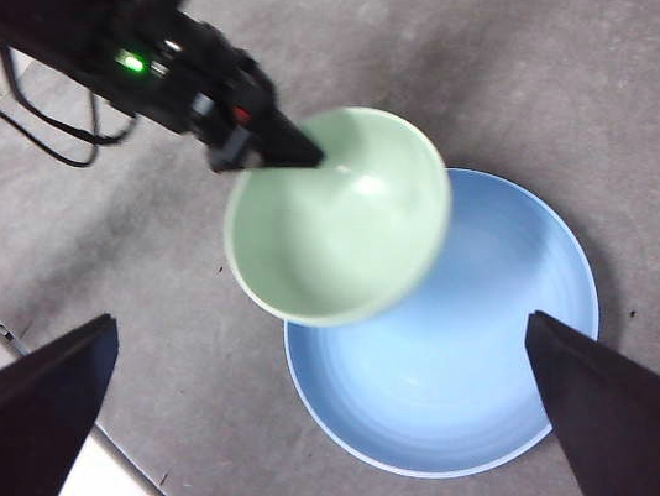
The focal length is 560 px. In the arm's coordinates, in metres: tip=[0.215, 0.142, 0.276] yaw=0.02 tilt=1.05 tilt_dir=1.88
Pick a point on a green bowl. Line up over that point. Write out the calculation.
Green bowl: at (331, 241)
Spot straight below the gripper: (517, 488)
Offset right in the image: about -0.084 m
Offset up in the image: about 0.145 m
Image right, in the arm's axes = (cos(yaw), sin(yaw)) = (cos(0.02), sin(0.02)) = (1.000, 0.020)
Image up, in the arm's axes = (-sin(yaw), cos(yaw)) = (-0.020, 1.000)
Move = offset right * image right + offset up * image up = -0.084 * (1.000, 0.020) + 0.145 * (-0.020, 1.000) = (-0.087, 0.143) m
Goal = tip + move = (0.215, 0.142) + (-0.087, 0.143) = (0.128, 0.285) m
Length of the move = sqrt((-0.087)^2 + 0.143^2) = 0.167 m
Already lined up (within 0.02 m)? 0.167 >= 0.02, so no
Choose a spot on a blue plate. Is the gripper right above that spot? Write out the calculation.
Blue plate: at (423, 387)
Spot straight below the gripper: (517, 488)
Offset right in the image: about -0.046 m
Offset up in the image: about 0.058 m
Image right, in the arm's axes = (cos(yaw), sin(yaw)) = (cos(0.02), sin(0.02)) = (1.000, 0.020)
Image up, in the arm's axes = (-sin(yaw), cos(yaw)) = (-0.020, 1.000)
Move = offset right * image right + offset up * image up = -0.046 * (1.000, 0.020) + 0.058 * (-0.020, 1.000) = (-0.047, 0.057) m
Goal = tip + move = (0.215, 0.142) + (-0.047, 0.057) = (0.168, 0.199) m
Length of the move = sqrt((-0.047)^2 + 0.057^2) = 0.074 m
Lined up (within 0.02 m)? 0.074 >= 0.02, so no
